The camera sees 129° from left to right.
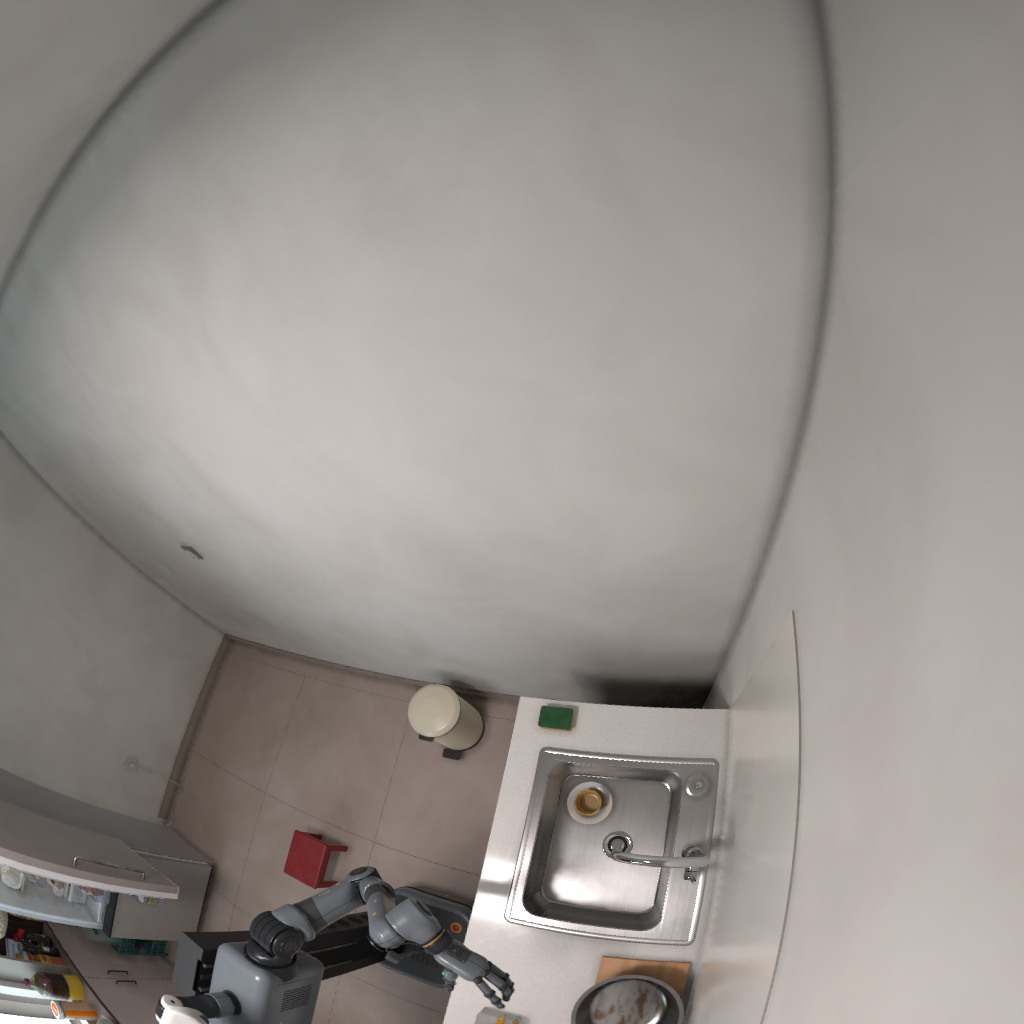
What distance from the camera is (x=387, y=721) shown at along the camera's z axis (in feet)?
7.284

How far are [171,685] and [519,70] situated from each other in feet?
11.234

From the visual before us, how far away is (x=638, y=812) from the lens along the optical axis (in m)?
1.124

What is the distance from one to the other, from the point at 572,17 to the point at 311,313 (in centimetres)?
54.0

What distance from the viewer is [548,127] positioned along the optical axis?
0.358 metres

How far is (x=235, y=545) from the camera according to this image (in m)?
1.392

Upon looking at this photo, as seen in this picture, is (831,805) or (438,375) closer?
(831,805)

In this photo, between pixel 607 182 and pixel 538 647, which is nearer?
pixel 607 182

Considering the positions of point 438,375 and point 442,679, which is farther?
point 442,679

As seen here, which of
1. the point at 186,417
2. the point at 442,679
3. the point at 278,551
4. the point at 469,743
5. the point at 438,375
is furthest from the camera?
the point at 442,679

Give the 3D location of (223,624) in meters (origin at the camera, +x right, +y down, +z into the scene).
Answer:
(-1.926, 0.751, 2.562)

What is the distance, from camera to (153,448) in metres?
1.013

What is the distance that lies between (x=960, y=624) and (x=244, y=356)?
1004mm

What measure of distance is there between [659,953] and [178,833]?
3022 millimetres

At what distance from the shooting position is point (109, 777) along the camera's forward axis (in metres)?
1.677

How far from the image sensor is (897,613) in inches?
11.64

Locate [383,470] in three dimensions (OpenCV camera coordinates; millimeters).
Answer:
(-257, -83, 885)

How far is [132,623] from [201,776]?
1107 millimetres

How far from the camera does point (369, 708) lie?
2.292 m

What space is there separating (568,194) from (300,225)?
0.358 m

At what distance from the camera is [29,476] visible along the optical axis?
56.65 inches

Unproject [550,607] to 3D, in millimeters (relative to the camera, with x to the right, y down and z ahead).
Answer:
(105, 260, 1220)

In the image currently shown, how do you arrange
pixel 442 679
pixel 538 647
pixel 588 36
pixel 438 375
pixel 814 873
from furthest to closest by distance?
pixel 442 679 → pixel 538 647 → pixel 438 375 → pixel 814 873 → pixel 588 36
